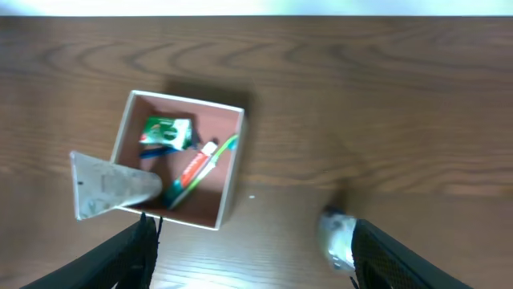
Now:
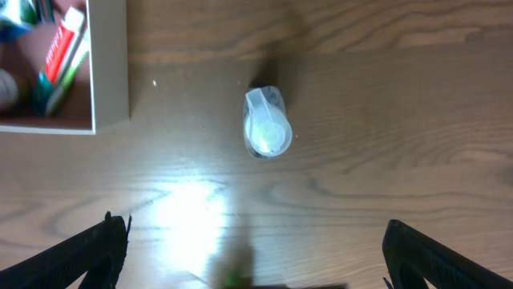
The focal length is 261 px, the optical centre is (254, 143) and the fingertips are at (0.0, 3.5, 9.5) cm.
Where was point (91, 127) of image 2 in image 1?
[215, 226]
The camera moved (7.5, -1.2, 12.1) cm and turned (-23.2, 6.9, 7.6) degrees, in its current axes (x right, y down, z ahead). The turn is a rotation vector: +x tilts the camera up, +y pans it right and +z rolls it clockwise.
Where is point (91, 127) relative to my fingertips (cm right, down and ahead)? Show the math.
Same point in image 1: (215, 226)
Lens distortion: small
Without the rotation = (215, 226) rotated by (23.2, -6.9, -7.6) degrees = (189, 125)
Parallax in x = 189 - 91 = 98 px
Pixels from centre = 189 - 254 = -65 px
Depth = (focal length * move right - pixels from centre * move ahead) / parallax = (261 * 7.5 - (-65) * 12.1) / 98 = (1957.5 - (-786.5)) / 98 = 2744 / 98 = 28.0 cm
Right of the camera ~ -17.6 cm
Down from the camera ~ -1.7 cm
From the fingertips = (right, down, depth) - fingertips = (-17.6, -1.7, 28.0) - (0.0, 3.5, 9.5) = (-17.6, -5.2, 18.5) cm
Is that point where the fingertips would close? no
